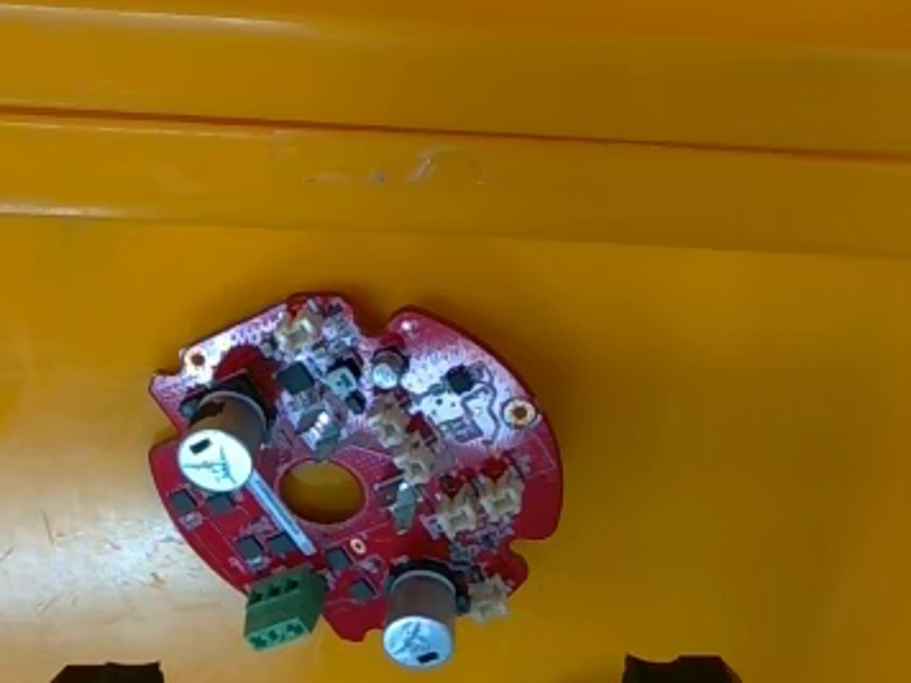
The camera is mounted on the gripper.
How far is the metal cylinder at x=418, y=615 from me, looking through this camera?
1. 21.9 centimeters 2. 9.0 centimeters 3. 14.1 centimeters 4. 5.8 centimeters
1
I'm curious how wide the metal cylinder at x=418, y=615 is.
1.5 centimeters
